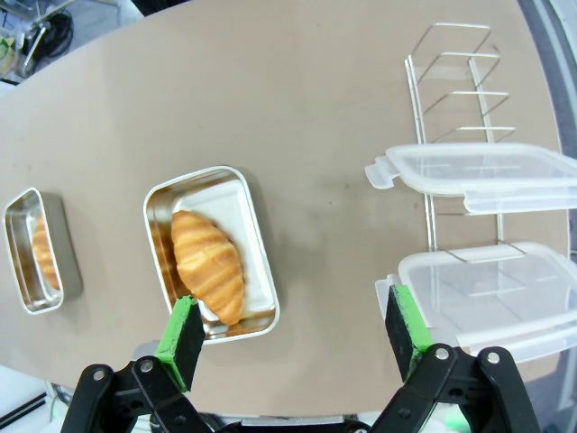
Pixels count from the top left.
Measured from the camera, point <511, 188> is 19 cm away.
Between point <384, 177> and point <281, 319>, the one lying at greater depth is point <281, 319>.
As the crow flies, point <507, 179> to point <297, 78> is 27 cm.
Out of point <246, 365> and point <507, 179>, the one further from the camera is point <246, 365>.
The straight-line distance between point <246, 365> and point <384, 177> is 30 cm.
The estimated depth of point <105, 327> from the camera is 43 cm.
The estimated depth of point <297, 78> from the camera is 37 cm.
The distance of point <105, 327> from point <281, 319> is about 28 cm.
